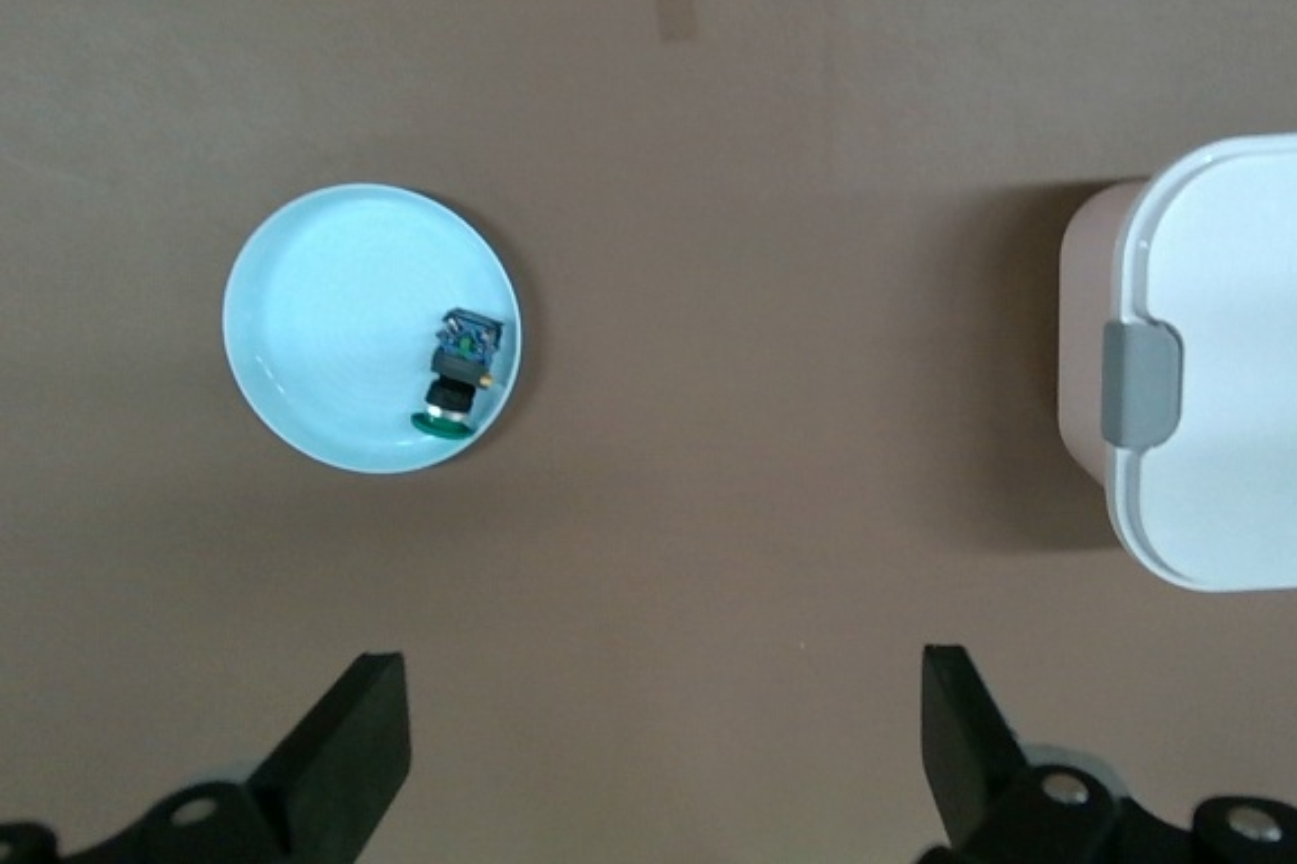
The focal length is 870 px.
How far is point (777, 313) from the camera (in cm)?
57.1
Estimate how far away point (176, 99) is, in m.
0.534
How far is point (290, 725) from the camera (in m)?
0.608
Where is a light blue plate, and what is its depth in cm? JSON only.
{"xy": [346, 281], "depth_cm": 55.5}
